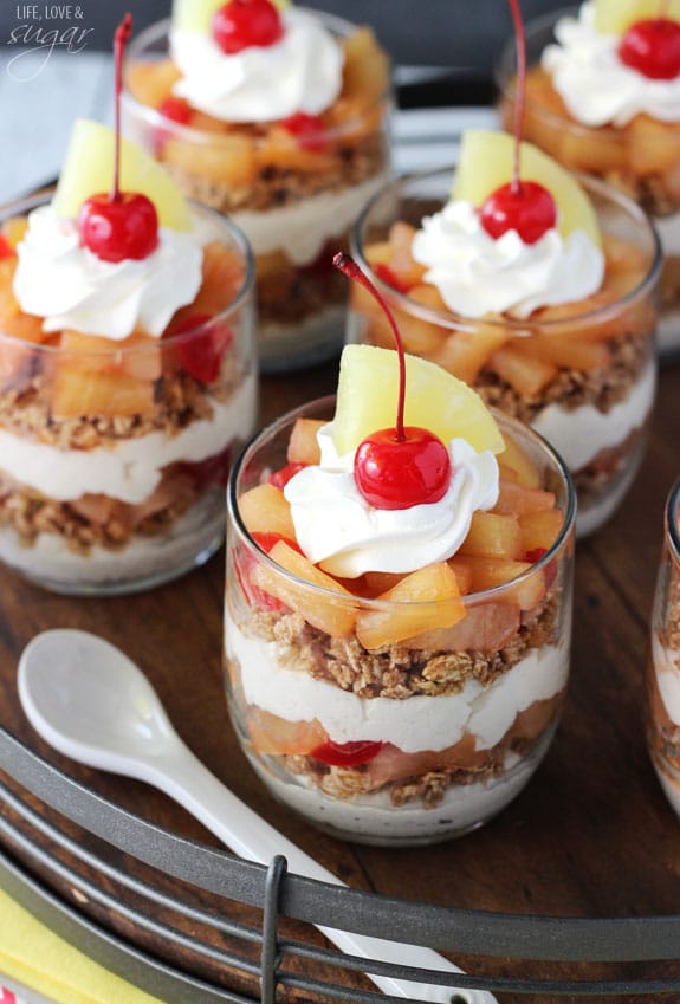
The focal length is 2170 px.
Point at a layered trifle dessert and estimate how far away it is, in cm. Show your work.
Location: (399, 604)
Edge pixels: (395, 352), (395, 842)
Size in pixels = 842 − 352 = 490 px
Actual size ≈ 10.1 cm
Depth = focal length × actual size / size in pixels = 2170 × 10.1 / 490 = 44.7 cm
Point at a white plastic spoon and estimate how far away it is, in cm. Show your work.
Location: (157, 757)
Edge pixels: (26, 647), (491, 1002)
Size in pixels = √((491 − 26)² + (1002 − 647)²) = 585 px
Actual size ≈ 13.4 cm
Depth = focal length × actual size / size in pixels = 2170 × 13.4 / 585 = 49.7 cm
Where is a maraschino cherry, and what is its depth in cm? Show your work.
Location: (397, 446)
Edge pixels: (348, 254), (409, 507)
Size in pixels = √((409 − 348)² + (507 − 254)²) = 260 px
Actual size ≈ 5.3 cm
Depth = focal length × actual size / size in pixels = 2170 × 5.3 / 260 = 44.2 cm
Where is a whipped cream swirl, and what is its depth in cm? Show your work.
Location: (383, 530)
Edge pixels: (293, 523), (494, 504)
Size in pixels = √((494 − 293)² + (523 − 504)²) = 202 px
Actual size ≈ 4.1 cm
Depth = focal length × actual size / size in pixels = 2170 × 4.1 / 202 = 44.0 cm
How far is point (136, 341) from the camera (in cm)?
51.1
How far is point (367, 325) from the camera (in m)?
0.55
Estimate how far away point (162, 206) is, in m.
0.53
